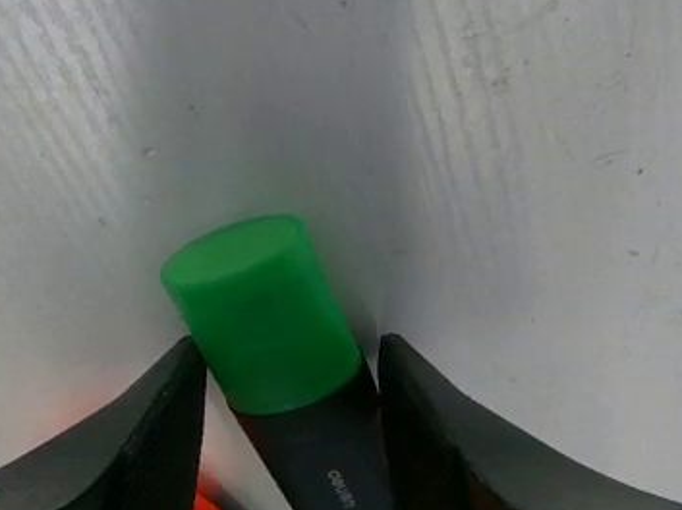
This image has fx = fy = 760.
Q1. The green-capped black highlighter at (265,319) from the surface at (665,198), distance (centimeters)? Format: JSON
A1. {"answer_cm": 7.5}

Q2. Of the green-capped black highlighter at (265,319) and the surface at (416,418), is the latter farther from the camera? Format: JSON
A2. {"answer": false}

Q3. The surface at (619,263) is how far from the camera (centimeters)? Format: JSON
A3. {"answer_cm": 14.7}

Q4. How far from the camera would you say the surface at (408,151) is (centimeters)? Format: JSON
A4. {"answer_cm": 13.0}

